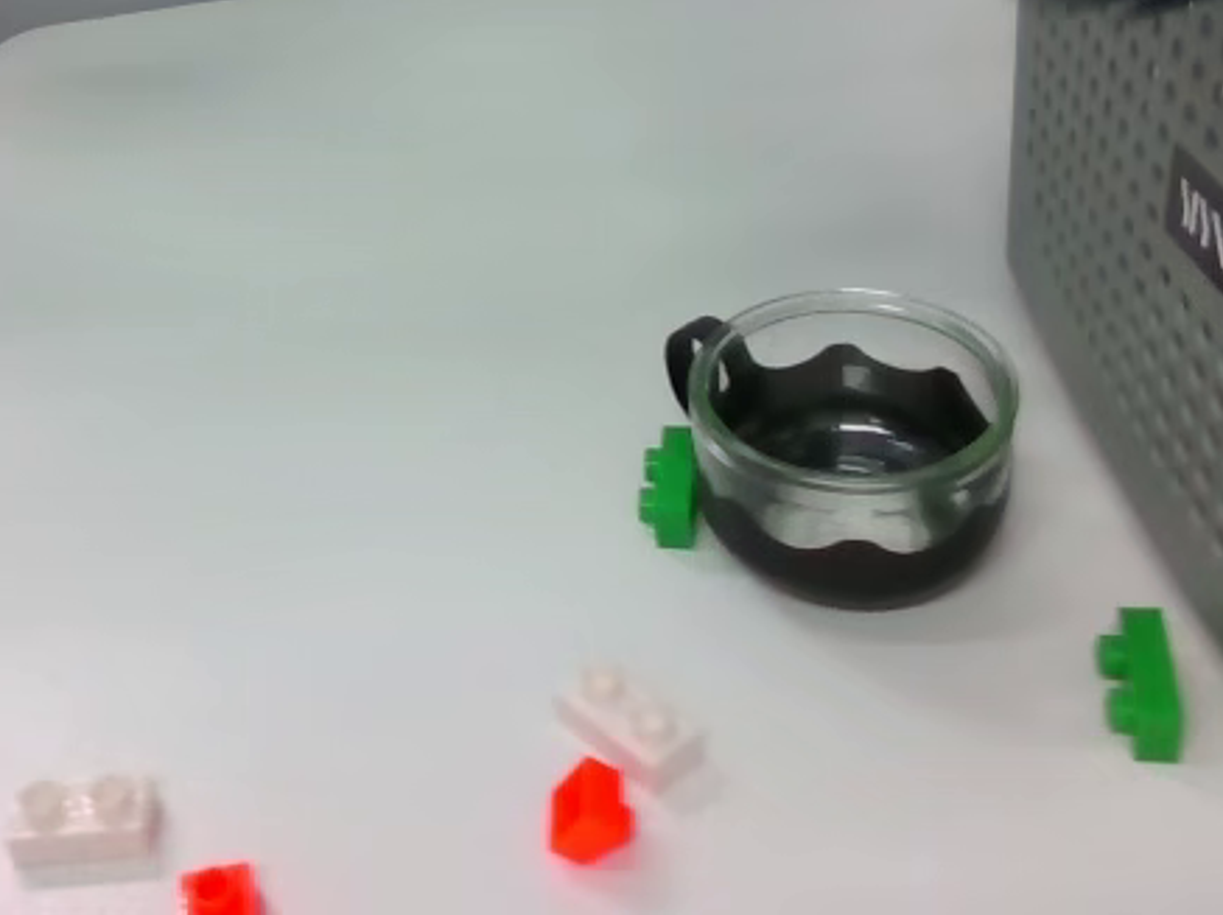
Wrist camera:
What is the depth value of the green block seen at column 1134, row 656 in cm? Number only.
=> 37.0
How long does the green block seen at column 1134, row 656 measure from end to end in cm? Number only.
=> 3.3
Distance from the small red block seen at column 591, row 818 to the green block seen at column 1134, row 656 in cm? Number only.
=> 12.3
What's the camera depth reading for the small red block seen at column 591, row 818 in cm? Number only.
=> 35.7
